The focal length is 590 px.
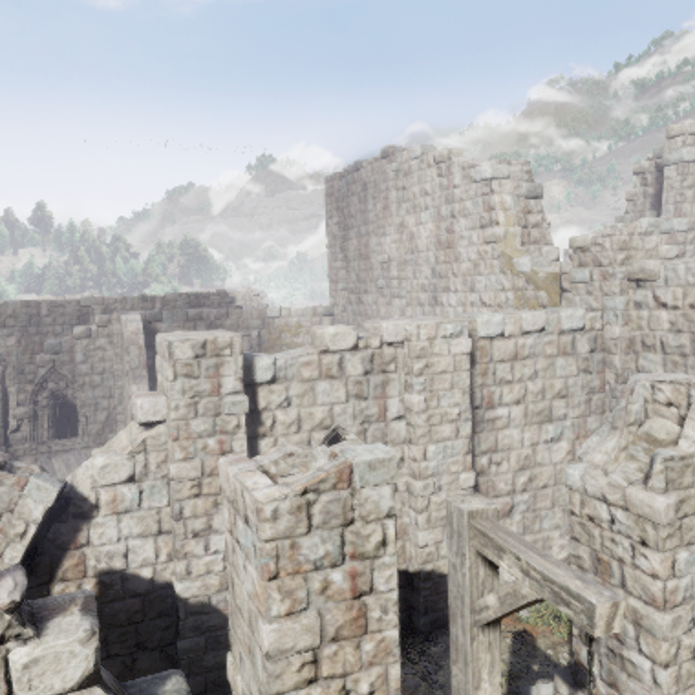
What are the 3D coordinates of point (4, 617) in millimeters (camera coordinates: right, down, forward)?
(-2641, 2061, 4370)

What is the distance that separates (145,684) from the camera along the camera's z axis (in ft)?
18.3

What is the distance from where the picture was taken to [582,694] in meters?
8.35

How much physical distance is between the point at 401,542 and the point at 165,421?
5343mm

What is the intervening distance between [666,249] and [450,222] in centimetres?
770

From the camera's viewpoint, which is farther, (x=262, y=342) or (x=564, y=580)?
(x=262, y=342)

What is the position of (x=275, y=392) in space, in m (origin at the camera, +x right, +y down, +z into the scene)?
(-1.35, 0.79, 10.54)

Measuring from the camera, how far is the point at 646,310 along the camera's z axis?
44.1ft

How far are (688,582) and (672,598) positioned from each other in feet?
0.98

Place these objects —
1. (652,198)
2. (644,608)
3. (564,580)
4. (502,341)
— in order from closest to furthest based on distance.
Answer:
(564,580) < (644,608) < (502,341) < (652,198)

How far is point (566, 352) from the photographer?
44.4ft

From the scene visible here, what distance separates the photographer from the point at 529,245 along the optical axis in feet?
60.5

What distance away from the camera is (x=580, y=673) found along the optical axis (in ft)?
27.4

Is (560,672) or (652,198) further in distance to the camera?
(652,198)

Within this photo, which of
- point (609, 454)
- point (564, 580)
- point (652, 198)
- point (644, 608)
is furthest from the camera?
point (652, 198)

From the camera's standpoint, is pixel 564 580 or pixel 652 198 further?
pixel 652 198

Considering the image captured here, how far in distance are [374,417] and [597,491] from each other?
4.55 m

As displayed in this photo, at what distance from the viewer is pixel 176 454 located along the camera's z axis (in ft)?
31.1

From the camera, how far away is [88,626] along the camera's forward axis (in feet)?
15.5

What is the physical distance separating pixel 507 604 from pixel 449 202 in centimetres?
1650

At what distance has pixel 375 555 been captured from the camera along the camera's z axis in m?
5.45

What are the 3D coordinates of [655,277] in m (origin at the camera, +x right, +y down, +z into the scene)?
(6.45, -1.54, 13.10)

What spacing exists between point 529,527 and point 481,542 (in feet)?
31.6
